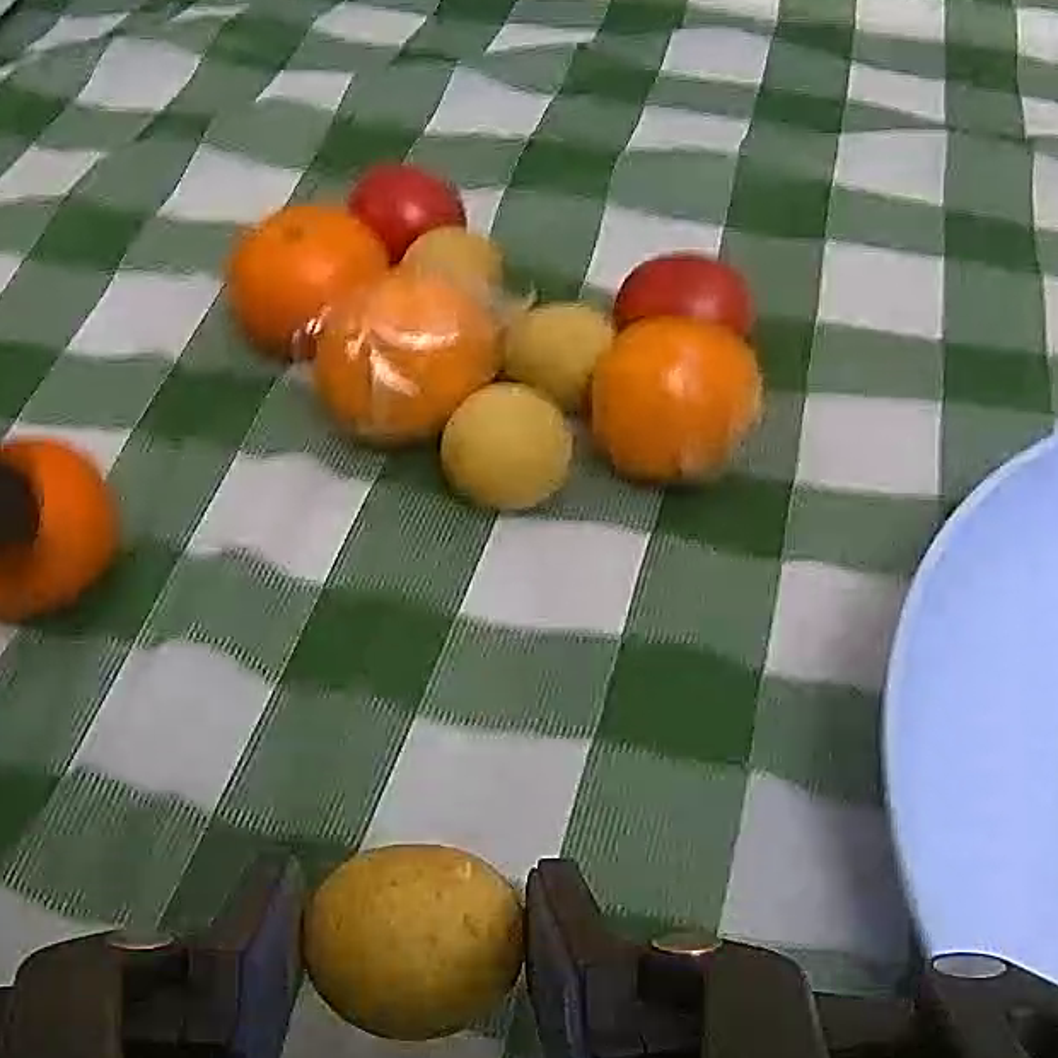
[request] Would the left-right distance between the orange at (678,393) and the small yellow-brown round fruit at (412,932) start shrinking if the orange at (678,393) rolled toward the right of the picture?
[reply] no
[request] Is it accurate to tell a viewer of this photo that the small yellow-brown round fruit at (412,932) sits on the right side of the orange at (678,393)?
[reply] no
[request] If the orange at (678,393) and the small yellow-brown round fruit at (412,932) swapped places, would the orange at (678,393) look bigger to the camera afterward?
[reply] yes
